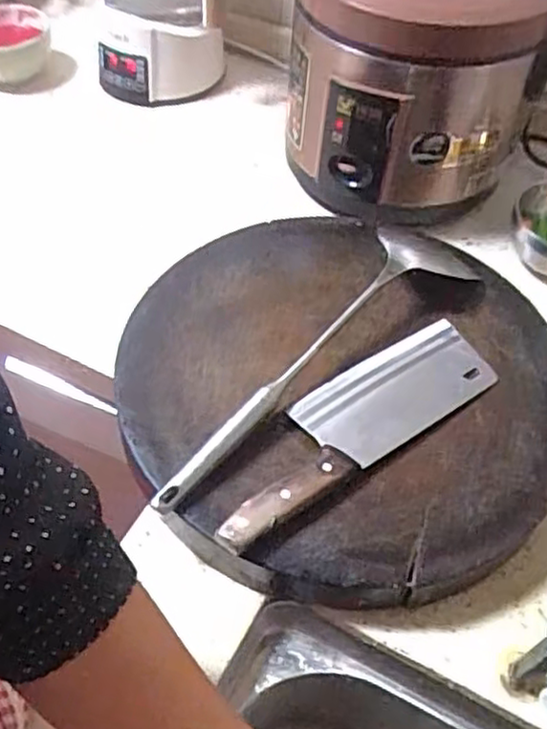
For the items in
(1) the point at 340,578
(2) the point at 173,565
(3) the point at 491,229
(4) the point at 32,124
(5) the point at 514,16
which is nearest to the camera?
(1) the point at 340,578

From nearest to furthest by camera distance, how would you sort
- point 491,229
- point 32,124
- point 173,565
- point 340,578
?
point 340,578, point 173,565, point 491,229, point 32,124

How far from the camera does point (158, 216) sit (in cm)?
107.7

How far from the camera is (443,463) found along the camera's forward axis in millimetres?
563

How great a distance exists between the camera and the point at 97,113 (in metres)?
1.00

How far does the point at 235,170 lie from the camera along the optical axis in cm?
99.1

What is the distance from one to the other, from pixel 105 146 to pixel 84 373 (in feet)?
1.66

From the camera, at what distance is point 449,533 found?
20.49 inches

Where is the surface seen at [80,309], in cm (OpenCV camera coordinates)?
(-32.8, -9.3, 117.6)

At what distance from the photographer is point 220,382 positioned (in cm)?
58.9

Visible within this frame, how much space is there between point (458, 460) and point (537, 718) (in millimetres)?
189

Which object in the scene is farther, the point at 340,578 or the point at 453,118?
the point at 453,118

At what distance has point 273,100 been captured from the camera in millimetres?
891

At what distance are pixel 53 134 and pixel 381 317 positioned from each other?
25.72 inches

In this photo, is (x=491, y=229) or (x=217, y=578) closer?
(x=217, y=578)

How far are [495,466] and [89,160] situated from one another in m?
0.77

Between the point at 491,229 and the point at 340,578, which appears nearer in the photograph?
the point at 340,578

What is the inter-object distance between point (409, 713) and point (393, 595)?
19.3cm

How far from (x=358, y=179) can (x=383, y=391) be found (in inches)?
10.32

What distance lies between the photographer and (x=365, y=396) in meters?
0.58

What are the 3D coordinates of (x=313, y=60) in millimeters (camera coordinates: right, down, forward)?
(37, -292, 690)

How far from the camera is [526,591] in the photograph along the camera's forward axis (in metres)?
0.55

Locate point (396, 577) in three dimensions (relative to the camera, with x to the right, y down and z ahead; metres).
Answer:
(0.085, 0.150, 0.493)
